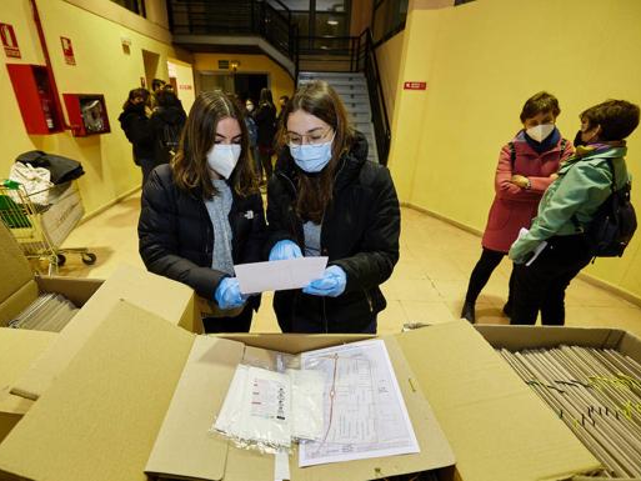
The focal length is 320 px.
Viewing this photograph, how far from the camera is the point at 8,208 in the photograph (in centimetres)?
215

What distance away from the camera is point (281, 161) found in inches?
48.2

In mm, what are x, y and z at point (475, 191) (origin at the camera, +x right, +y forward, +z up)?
(1925, 4181, 612)

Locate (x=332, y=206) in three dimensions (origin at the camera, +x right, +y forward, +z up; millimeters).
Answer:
(41, 1184, 124)

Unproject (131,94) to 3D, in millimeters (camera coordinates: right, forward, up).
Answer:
(-2422, 3937, 1868)

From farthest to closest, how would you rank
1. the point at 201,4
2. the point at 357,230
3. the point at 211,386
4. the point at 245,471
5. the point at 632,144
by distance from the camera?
the point at 201,4
the point at 632,144
the point at 357,230
the point at 211,386
the point at 245,471

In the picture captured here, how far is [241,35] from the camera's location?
733 centimetres

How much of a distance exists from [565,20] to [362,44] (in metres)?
6.22

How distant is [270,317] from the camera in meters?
2.50

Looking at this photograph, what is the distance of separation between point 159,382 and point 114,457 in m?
0.16

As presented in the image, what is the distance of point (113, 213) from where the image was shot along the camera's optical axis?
14.4ft

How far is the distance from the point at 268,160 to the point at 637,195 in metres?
4.92

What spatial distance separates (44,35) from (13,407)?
167 inches

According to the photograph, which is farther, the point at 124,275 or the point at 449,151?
the point at 449,151

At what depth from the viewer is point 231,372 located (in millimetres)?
799

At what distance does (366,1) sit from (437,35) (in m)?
5.58

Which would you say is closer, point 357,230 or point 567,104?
point 357,230

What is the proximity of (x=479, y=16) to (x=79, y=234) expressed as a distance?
5.33m

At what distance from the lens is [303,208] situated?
120cm

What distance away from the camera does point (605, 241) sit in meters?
1.65

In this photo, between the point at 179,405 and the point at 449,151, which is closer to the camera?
the point at 179,405

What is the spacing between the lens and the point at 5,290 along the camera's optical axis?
1020 mm

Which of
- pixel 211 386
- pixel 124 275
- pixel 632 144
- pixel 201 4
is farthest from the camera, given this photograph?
pixel 201 4
